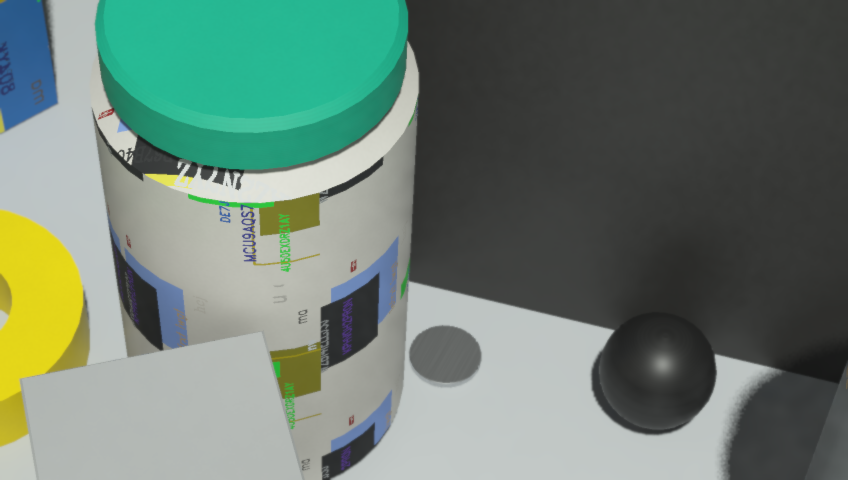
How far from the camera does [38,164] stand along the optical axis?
542mm

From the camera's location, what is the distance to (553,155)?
0.47 m

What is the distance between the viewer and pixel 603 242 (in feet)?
1.59

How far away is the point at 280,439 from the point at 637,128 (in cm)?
12.2

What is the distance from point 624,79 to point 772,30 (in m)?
0.04

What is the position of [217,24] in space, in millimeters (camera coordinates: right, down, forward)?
(-43, -45, 387)

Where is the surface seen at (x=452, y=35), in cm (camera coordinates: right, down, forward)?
(0.7, -4.9, 44.3)

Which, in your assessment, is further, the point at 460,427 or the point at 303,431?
the point at 460,427

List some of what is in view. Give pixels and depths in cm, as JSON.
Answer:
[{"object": "ball", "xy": [657, 370], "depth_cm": 46.9}, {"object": "jar", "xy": [266, 194], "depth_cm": 38.3}]

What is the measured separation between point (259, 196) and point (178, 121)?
0.93 inches

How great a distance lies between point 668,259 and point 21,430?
0.565 ft

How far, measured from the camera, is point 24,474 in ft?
1.56

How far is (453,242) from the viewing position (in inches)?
19.74

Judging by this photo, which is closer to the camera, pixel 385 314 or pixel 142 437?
pixel 142 437

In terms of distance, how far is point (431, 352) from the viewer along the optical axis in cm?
50.2

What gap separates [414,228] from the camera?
1.645ft

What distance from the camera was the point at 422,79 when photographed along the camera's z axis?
1.501 feet

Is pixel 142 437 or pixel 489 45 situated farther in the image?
pixel 489 45
